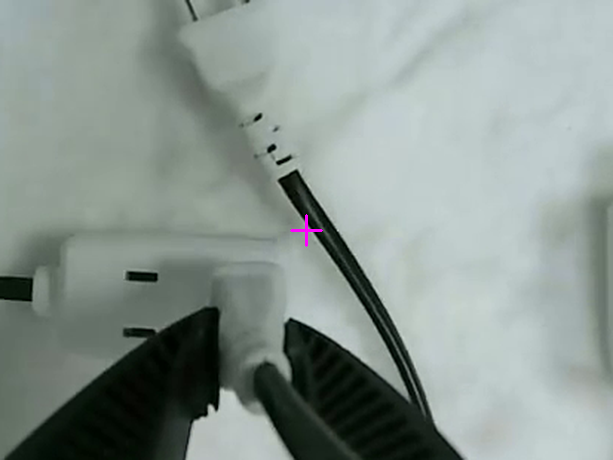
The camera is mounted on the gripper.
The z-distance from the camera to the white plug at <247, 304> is 0.13 m.
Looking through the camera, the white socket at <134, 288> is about 0.15 m away.
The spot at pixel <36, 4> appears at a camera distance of 0.16 m.
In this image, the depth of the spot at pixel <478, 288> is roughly 0.17 m.
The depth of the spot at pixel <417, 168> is 0.17 m.
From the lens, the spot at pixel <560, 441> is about 0.17 m away.
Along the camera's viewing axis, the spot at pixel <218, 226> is 0.16 m out.
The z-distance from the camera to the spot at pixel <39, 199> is 0.16 m.
